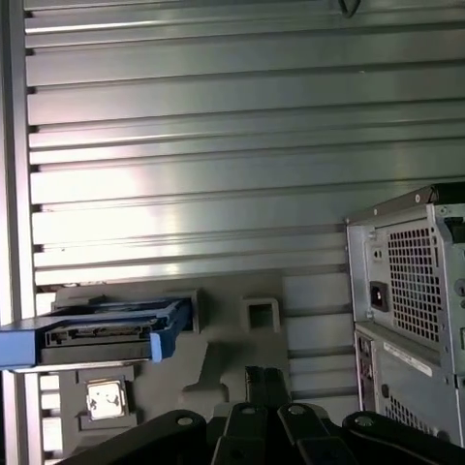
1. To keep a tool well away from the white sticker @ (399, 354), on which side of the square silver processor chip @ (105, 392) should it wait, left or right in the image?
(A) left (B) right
A
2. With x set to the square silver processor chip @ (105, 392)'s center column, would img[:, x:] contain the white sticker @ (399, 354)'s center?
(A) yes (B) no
A
